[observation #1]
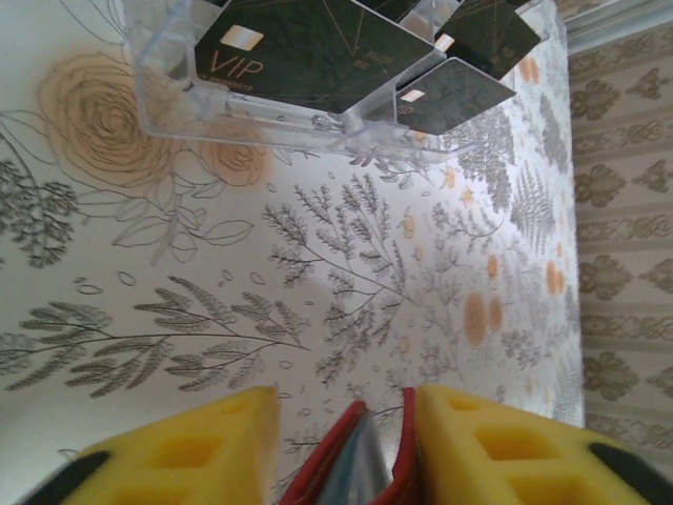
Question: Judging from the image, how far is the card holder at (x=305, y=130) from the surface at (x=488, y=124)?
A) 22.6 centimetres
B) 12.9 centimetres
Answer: A

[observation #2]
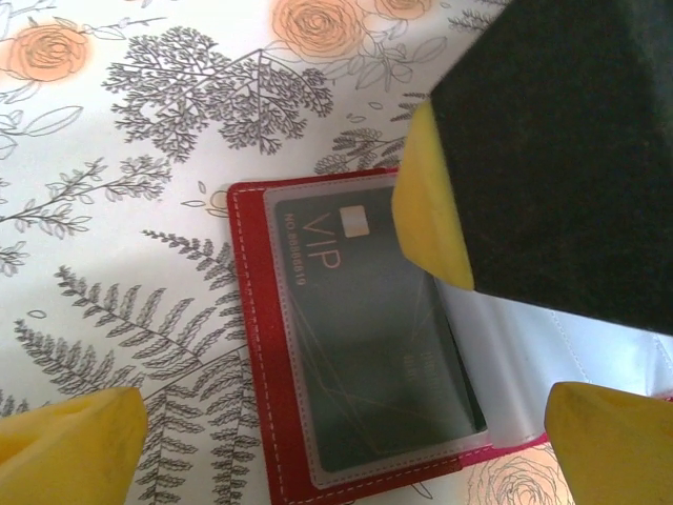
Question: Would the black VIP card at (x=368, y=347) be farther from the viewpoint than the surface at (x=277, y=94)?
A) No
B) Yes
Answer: A

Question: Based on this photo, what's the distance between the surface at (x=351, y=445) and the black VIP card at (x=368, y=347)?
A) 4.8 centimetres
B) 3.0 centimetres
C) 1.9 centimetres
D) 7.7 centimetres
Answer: B

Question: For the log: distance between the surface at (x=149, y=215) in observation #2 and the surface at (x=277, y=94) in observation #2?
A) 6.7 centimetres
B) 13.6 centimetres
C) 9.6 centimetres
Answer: A

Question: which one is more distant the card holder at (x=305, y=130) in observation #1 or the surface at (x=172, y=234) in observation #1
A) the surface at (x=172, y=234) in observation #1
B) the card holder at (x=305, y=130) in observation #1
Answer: B

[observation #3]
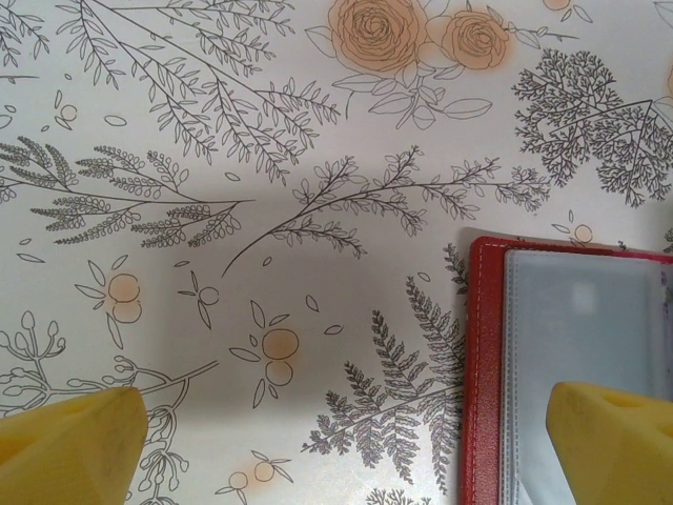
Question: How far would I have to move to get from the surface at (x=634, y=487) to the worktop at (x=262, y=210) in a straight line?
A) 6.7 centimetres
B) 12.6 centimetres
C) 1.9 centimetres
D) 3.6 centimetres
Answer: B

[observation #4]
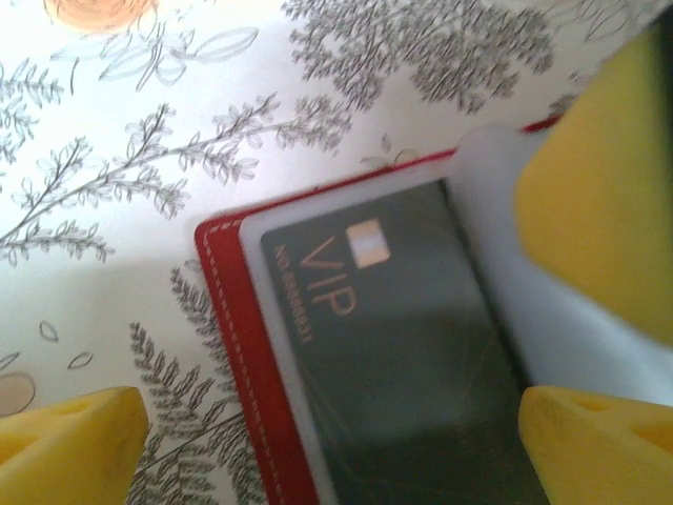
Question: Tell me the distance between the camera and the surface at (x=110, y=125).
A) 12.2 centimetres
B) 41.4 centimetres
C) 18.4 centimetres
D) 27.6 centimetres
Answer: A

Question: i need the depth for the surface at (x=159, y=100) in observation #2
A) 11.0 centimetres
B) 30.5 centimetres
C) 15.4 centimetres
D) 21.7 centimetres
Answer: C

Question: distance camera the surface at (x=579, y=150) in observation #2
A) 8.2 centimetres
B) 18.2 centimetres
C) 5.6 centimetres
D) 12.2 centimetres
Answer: C

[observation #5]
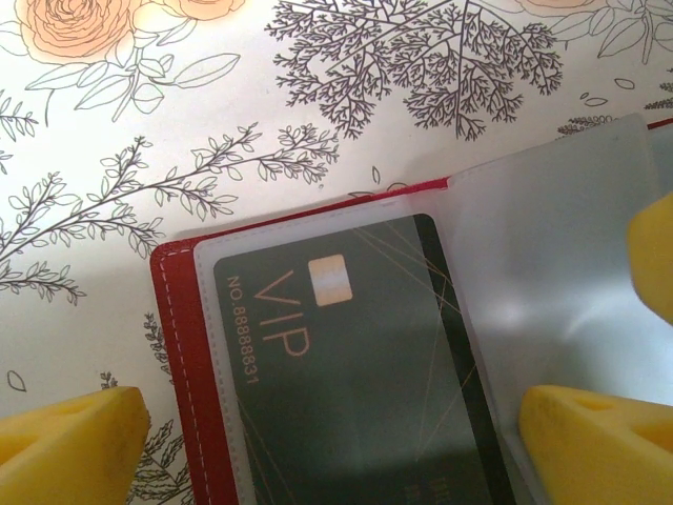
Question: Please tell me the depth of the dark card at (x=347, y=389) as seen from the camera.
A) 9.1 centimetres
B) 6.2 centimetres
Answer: A

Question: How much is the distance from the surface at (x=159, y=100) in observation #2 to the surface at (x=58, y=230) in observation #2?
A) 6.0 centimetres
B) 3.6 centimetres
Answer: A

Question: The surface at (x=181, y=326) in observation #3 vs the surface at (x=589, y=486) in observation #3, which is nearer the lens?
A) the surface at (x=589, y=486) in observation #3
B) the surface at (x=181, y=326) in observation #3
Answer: A

